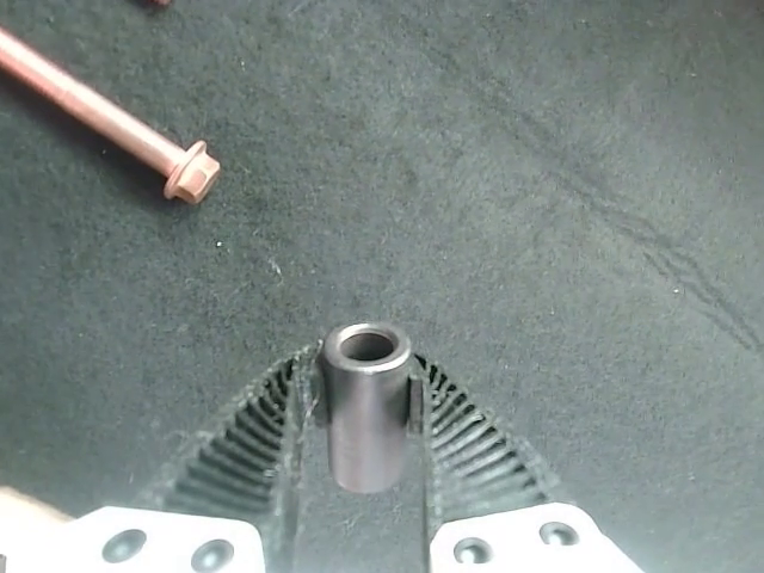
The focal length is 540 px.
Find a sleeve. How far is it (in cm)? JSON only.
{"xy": [364, 412], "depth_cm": 11.8}
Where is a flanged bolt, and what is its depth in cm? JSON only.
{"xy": [114, 127], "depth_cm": 16.6}
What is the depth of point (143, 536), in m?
0.07
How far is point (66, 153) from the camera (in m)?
0.17
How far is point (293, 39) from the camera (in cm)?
19.4
